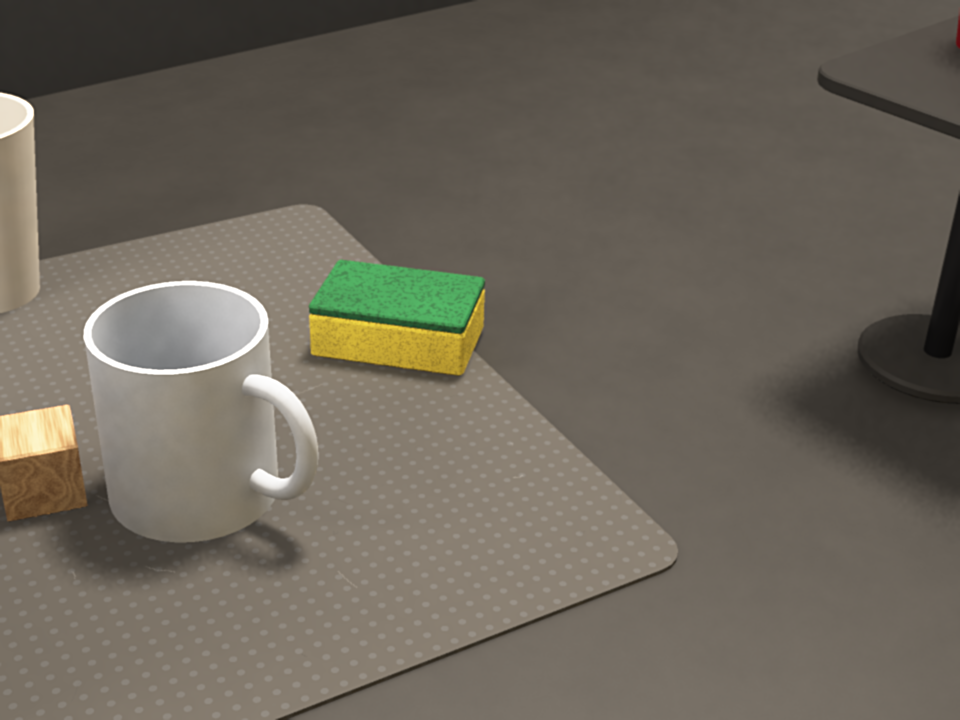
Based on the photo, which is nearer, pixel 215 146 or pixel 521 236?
pixel 521 236

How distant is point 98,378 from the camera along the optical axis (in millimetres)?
625

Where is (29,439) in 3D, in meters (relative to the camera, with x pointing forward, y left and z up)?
(0.661, 0.215, -0.038)

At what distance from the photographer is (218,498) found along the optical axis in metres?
0.650

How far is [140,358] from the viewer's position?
68.5cm

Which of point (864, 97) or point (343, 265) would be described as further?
point (343, 265)

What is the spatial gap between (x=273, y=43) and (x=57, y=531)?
2.524 ft

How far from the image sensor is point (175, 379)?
1.999ft

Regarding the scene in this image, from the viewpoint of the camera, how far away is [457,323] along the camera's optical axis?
76.9cm

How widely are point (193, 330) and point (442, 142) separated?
427 mm

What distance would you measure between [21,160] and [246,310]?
0.215 metres

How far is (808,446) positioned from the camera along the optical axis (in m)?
0.741

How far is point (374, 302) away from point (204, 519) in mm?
185

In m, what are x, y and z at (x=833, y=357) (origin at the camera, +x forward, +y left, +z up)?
(0.818, -0.208, 0.001)

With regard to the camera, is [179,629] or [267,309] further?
[267,309]

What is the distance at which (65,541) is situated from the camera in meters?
0.656

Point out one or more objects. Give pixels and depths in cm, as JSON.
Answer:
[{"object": "cube", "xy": [40, 463], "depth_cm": 65.6}, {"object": "mug", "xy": [191, 420], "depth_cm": 62.2}]

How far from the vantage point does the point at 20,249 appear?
0.820 m
